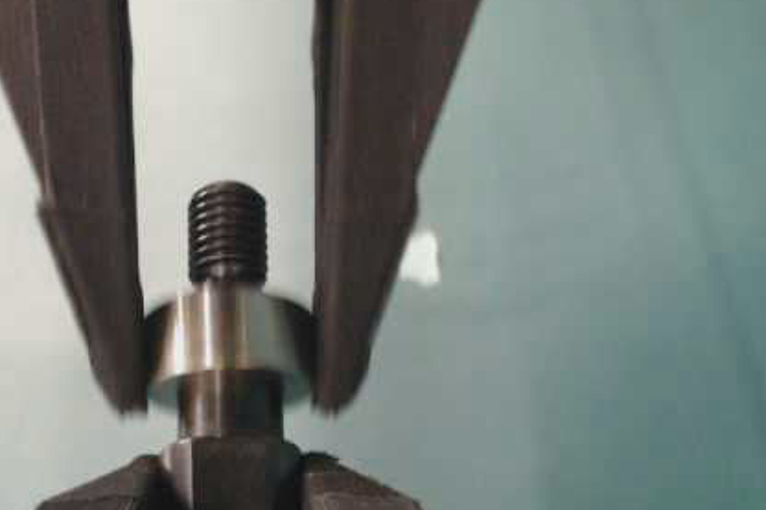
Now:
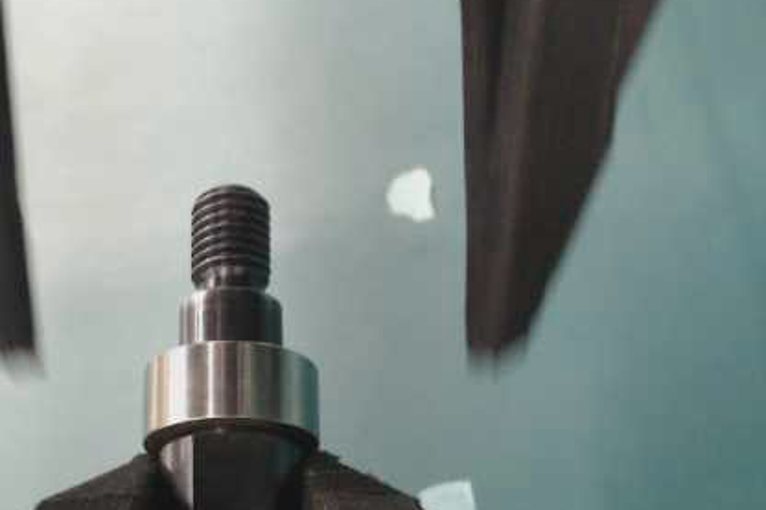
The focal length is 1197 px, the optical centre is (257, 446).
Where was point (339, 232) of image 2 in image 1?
hidden
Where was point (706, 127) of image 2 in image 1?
[703, 190]
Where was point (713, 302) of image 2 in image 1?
[715, 359]
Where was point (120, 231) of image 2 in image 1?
hidden
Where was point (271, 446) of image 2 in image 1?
moved
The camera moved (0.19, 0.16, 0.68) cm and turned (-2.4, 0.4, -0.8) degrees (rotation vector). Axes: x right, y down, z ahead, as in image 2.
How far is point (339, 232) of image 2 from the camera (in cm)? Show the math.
Match in image 1: hidden, so can't triangulate
Depth ≈ 25.8 cm
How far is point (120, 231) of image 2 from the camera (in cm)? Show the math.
Match in image 1: hidden, so can't triangulate
Depth ≈ 26.9 cm
